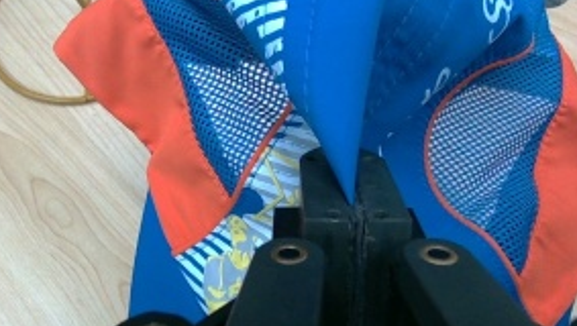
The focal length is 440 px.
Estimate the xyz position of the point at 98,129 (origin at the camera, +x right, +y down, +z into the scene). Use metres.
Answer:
(-0.132, -0.024, 0.313)

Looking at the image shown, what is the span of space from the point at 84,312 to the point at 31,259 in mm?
50

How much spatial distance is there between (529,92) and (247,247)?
9.7cm

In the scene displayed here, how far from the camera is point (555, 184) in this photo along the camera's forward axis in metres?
0.134

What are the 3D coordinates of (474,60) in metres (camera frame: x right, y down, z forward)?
(0.057, -0.032, 0.133)

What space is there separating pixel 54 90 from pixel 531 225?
32.0 centimetres

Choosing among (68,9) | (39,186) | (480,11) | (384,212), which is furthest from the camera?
(68,9)

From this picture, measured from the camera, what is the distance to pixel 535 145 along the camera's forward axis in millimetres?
134

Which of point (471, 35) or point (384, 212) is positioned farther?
point (471, 35)

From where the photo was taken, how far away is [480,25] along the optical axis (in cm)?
11.6

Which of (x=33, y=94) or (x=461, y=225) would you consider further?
(x=33, y=94)

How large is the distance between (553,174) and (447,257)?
0.280 feet

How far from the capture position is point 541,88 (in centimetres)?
13.3

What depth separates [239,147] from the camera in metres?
0.133

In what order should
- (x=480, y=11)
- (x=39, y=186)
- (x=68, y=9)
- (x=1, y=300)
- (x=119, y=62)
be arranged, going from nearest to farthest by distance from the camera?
1. (x=480, y=11)
2. (x=119, y=62)
3. (x=1, y=300)
4. (x=39, y=186)
5. (x=68, y=9)

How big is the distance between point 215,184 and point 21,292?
8.42 inches

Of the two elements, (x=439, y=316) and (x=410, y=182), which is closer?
(x=439, y=316)

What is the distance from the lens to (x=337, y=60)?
95 millimetres

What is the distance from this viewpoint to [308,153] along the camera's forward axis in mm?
121

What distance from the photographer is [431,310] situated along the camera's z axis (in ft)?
0.198

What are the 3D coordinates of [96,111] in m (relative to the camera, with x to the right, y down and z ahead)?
(-0.136, -0.037, 0.318)

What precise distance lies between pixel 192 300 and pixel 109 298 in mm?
165

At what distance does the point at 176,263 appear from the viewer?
0.476ft
